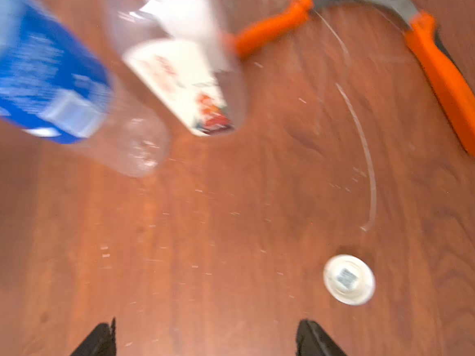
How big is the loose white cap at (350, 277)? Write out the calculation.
Physical size ≈ 3.2 cm
Endpoints: (334, 297), (363, 261)
Size in pixels = √((363 − 334)² + (297 − 261)²) = 46 px
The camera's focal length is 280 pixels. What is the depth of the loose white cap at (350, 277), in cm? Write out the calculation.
Depth = focal length × physical size ÷ size in pixels = 280 × 3.2 ÷ 46 = 19.5 cm
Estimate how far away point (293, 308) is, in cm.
20.9
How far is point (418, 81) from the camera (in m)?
0.215
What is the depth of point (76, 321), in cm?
26.4
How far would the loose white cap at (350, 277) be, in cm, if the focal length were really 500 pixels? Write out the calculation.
Depth = focal length × physical size ÷ size in pixels = 500 × 3.2 ÷ 46 = 34.8 cm
